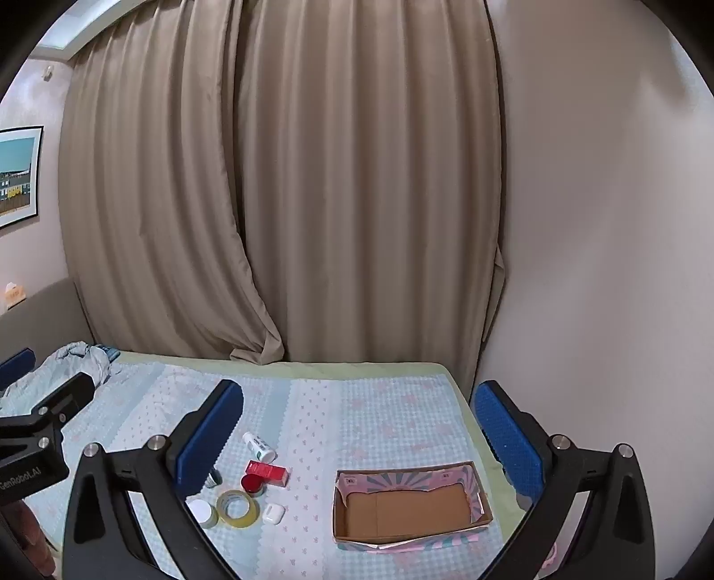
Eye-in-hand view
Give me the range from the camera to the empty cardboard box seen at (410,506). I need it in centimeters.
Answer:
approximately 50.0 cm
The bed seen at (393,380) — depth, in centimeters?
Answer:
approximately 94.3 cm
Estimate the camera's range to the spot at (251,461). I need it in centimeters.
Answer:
approximately 59.0 cm
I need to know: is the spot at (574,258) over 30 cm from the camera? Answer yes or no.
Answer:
yes
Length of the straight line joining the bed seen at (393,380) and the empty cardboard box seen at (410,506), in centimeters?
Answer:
approximately 48.4 cm
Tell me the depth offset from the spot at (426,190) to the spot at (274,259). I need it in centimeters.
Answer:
approximately 14.3 cm
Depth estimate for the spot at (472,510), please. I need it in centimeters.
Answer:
approximately 45.2 cm
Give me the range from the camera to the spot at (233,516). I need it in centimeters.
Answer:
approximately 44.9 cm
